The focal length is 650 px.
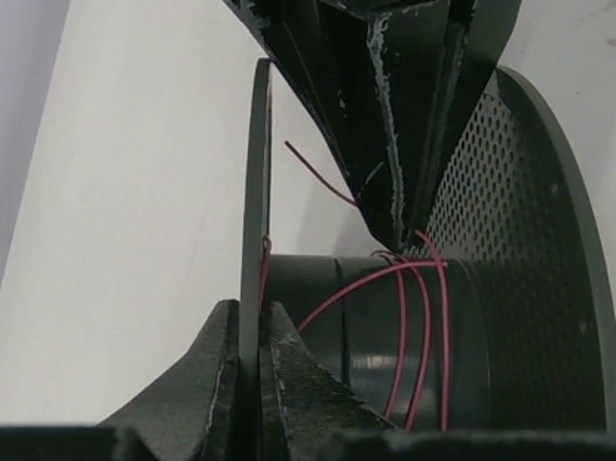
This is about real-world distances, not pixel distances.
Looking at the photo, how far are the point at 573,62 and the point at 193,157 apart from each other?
0.802ft

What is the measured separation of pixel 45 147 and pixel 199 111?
0.218 metres

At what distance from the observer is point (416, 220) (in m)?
0.188

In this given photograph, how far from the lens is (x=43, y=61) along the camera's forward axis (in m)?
0.584

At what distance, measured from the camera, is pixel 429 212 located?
0.192m

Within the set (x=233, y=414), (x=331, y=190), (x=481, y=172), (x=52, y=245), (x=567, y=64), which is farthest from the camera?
(x=52, y=245)

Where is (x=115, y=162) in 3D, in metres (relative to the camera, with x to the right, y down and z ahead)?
(-0.151, -0.053, 0.494)

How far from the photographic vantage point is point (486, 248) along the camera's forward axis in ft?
0.544

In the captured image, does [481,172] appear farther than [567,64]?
No

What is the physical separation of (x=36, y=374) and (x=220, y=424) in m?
0.523

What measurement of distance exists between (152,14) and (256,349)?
43.2cm

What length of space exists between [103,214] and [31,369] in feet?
0.540

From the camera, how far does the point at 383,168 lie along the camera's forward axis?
0.589 ft

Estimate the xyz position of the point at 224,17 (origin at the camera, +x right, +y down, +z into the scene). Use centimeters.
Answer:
(-5.6, -14.3, 42.8)

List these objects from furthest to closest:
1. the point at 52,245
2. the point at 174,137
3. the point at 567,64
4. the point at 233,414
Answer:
1. the point at 52,245
2. the point at 174,137
3. the point at 567,64
4. the point at 233,414

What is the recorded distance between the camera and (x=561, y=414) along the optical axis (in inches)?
5.43

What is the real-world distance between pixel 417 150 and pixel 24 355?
19.47 inches

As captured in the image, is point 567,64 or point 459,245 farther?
point 567,64

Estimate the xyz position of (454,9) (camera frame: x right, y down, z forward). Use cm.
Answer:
(3.5, -5.3, 15.7)

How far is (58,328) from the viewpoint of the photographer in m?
0.523

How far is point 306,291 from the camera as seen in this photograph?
0.569 feet

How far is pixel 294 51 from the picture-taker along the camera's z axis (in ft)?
0.607

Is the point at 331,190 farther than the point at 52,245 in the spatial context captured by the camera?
No
